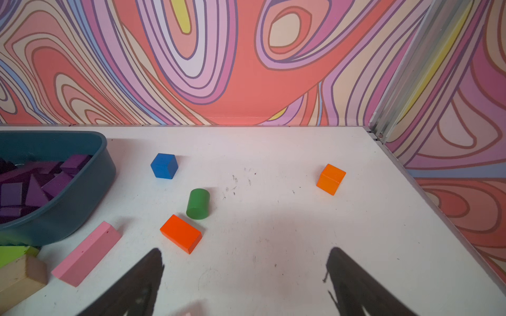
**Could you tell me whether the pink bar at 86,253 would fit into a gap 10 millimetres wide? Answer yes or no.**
no

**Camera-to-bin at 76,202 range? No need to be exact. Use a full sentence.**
In camera coordinates, the bin at 76,202 has a depth of 234 millimetres.

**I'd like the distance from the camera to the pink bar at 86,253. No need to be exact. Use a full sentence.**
Along the camera's viewing axis, the pink bar at 86,253 is 202 millimetres out.

